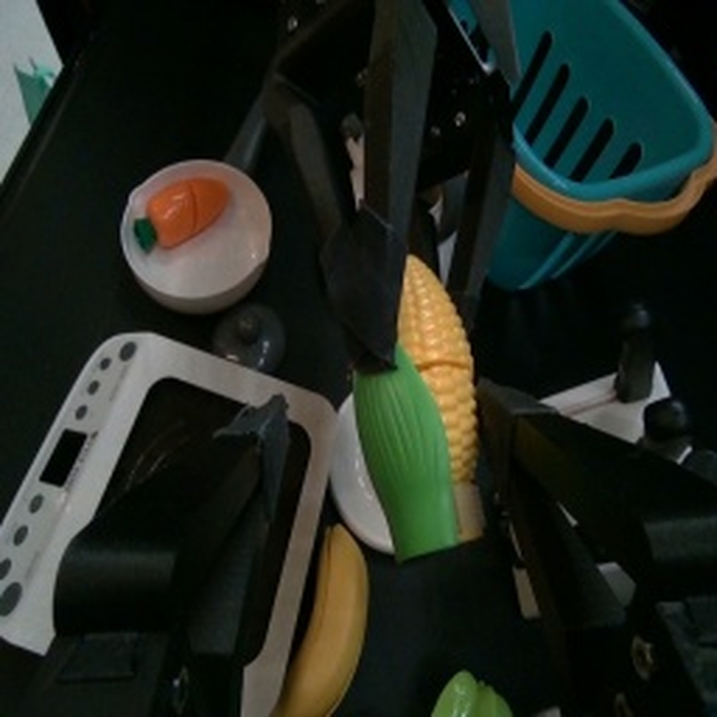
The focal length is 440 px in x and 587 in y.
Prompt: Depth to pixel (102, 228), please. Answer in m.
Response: 0.372 m

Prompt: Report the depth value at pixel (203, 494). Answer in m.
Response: 0.087 m

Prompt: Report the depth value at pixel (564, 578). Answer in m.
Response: 0.107 m

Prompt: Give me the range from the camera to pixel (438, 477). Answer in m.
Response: 0.124 m

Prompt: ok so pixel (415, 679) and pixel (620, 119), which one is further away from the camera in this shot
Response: pixel (620, 119)

